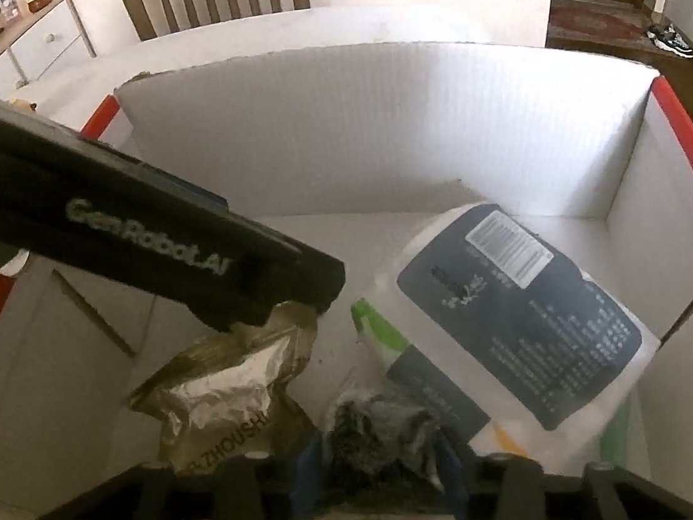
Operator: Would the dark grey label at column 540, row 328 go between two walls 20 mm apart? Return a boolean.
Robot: False
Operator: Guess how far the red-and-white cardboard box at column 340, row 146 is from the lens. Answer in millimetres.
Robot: 232 mm.
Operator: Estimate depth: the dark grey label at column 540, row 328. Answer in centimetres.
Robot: 17 cm.
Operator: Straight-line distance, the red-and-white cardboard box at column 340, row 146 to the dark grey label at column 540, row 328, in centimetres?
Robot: 14 cm.
